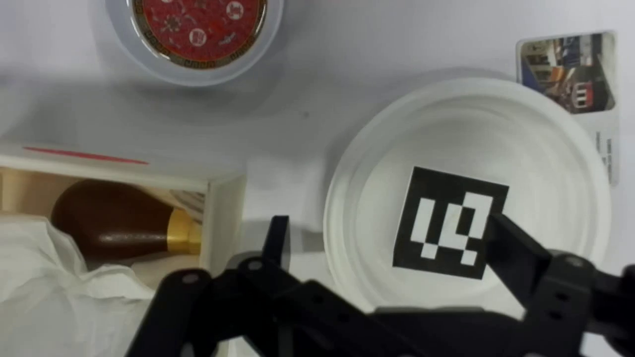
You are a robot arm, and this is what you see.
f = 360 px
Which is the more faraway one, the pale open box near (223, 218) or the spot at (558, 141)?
the spot at (558, 141)
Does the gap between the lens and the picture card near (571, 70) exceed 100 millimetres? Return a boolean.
true
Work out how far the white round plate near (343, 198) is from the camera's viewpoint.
~19.9 centimetres
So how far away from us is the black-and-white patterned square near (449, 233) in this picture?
~20.7 centimetres
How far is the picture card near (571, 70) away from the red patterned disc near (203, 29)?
~19.6 centimetres
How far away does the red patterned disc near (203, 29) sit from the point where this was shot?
~18.4 centimetres
